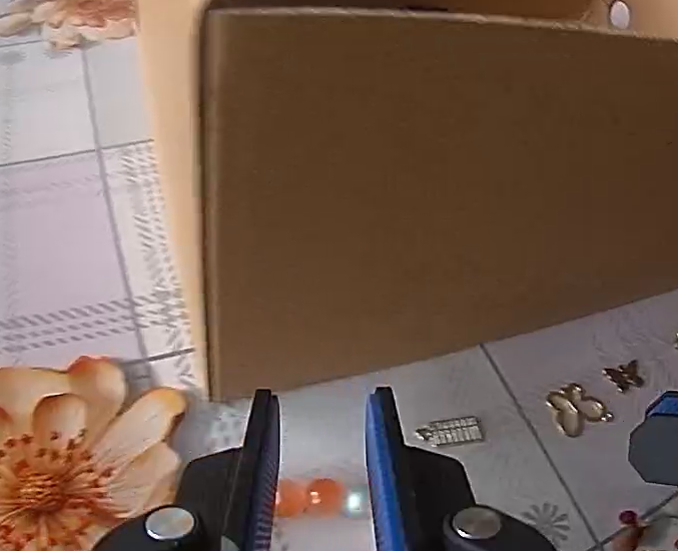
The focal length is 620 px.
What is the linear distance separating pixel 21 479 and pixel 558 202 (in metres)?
0.15

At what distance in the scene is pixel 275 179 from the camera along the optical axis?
0.344ft

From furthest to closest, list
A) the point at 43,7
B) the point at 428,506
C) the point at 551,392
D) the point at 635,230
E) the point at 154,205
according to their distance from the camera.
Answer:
the point at 43,7 > the point at 154,205 > the point at 551,392 > the point at 635,230 > the point at 428,506

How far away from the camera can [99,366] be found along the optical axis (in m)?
0.17

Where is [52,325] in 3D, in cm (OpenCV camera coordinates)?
(-8.6, 1.5, 17.0)

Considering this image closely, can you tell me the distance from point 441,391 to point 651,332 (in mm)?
91

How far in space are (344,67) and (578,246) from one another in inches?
3.83

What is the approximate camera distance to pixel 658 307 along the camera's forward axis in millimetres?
215

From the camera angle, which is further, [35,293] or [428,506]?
[35,293]

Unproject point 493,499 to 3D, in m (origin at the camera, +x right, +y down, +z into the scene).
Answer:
(0.043, 0.062, 0.158)

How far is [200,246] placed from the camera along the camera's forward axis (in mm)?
115

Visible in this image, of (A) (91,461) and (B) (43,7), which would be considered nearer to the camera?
(A) (91,461)

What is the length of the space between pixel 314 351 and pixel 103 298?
72 millimetres

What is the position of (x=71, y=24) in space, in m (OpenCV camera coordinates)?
(-0.141, -0.132, 0.283)

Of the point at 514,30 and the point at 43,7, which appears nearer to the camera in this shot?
the point at 514,30

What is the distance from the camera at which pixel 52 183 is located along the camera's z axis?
206 millimetres

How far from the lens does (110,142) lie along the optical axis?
22.7 centimetres

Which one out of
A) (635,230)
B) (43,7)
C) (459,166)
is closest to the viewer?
(459,166)

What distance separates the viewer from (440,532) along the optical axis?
0.246ft

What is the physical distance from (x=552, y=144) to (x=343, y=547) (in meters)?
0.11

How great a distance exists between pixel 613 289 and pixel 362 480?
4.16 inches

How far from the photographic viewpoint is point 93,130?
9.06 inches

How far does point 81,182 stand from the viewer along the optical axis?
8.26 inches
